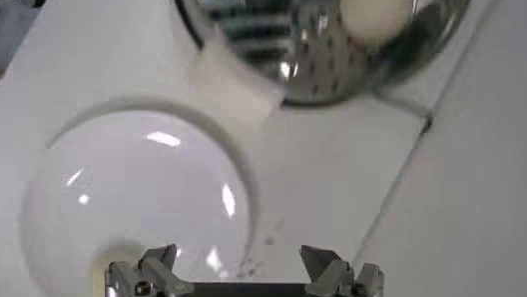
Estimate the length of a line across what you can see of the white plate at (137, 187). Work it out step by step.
Actual size ≈ 30.8 cm
Edges: (26, 257), (235, 168)
Size in pixels = sqrt((235 - 26)^2 + (257 - 168)^2) = 227 px
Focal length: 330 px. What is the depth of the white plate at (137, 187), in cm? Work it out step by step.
Depth = focal length * actual size / size in pixels = 330 * 30.8 / 227 = 44.8 cm
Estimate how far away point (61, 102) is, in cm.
45.0
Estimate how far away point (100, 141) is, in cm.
44.8
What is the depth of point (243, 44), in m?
0.340
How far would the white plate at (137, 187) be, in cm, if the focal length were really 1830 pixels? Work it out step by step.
Depth = focal length * actual size / size in pixels = 1830 * 30.8 / 227 = 248.3 cm
